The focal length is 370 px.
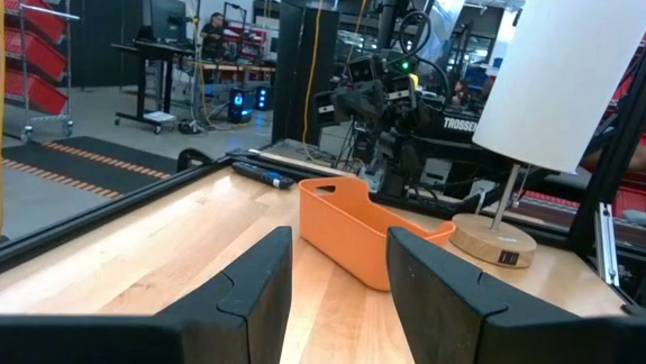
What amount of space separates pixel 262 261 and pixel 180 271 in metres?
0.358

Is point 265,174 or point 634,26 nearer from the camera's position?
point 634,26

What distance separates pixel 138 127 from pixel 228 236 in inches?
165.16

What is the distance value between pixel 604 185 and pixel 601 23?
323mm

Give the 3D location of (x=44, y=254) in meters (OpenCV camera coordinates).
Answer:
(-0.296, 0.077, 0.375)

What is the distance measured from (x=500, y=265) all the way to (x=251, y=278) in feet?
1.934

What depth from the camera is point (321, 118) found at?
2.171 feet

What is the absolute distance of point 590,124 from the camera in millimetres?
510

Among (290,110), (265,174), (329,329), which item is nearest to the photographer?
(329,329)

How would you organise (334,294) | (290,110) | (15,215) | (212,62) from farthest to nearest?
(212,62) → (290,110) → (15,215) → (334,294)

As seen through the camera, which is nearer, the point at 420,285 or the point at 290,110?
the point at 420,285

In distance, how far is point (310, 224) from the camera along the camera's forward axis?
496 millimetres

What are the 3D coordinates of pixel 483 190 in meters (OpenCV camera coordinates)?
(0.319, 0.017, 0.732)

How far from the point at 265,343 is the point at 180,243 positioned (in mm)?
419

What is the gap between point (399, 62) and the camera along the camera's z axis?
2.145ft

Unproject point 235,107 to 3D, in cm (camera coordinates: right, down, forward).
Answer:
(-126.1, -107.4, 518.6)

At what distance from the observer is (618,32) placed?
46.1 cm

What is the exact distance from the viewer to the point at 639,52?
62.5 centimetres

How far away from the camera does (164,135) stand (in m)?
4.017

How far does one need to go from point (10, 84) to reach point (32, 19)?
57.4cm

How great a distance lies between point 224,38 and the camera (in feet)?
15.711

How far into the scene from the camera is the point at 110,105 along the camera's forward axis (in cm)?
481.4

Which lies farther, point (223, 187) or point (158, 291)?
point (223, 187)
